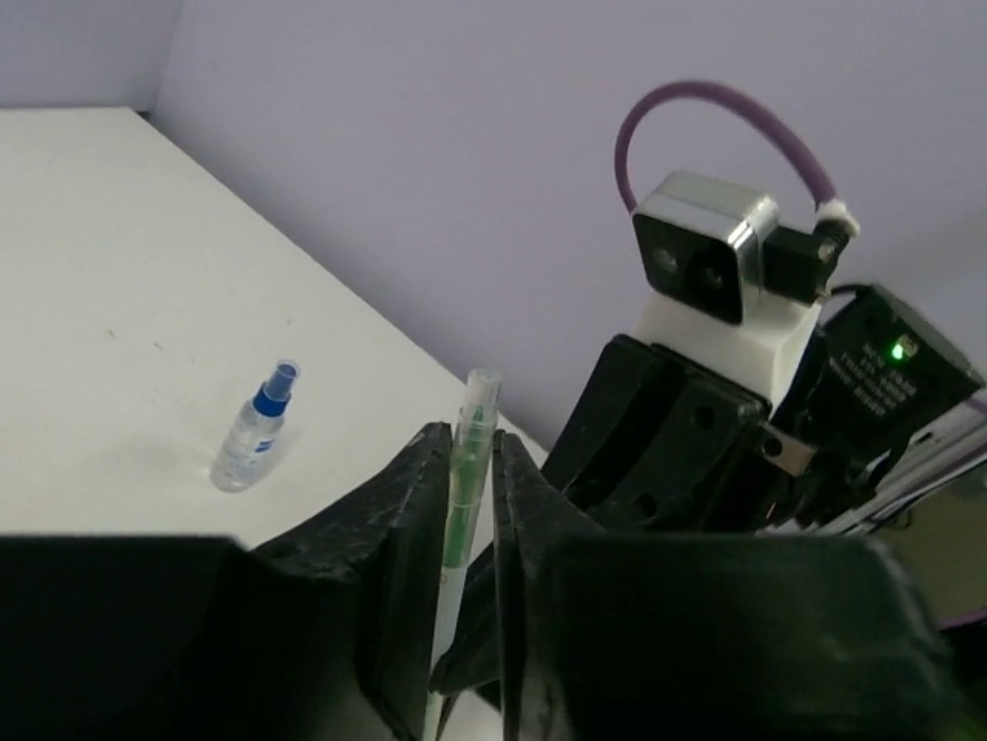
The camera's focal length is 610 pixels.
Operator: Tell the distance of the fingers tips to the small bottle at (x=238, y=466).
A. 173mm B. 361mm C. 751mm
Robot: B
